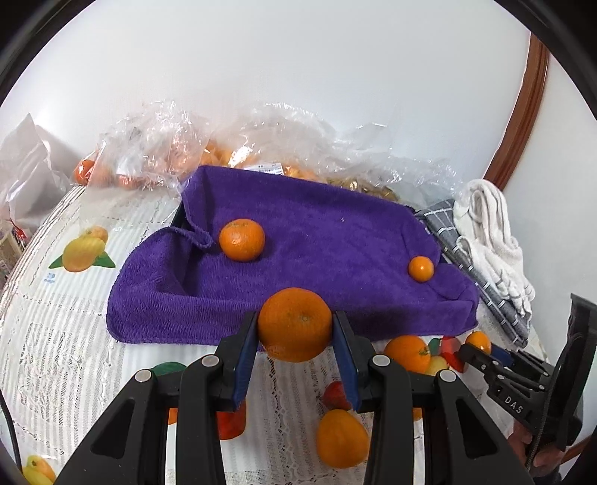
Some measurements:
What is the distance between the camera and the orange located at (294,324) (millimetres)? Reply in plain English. About 103mm from the camera.
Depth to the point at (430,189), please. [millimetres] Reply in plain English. Looks like 365mm.
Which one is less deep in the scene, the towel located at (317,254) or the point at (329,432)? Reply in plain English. That would be the point at (329,432).
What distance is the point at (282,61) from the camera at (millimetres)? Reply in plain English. The depth is 272mm.
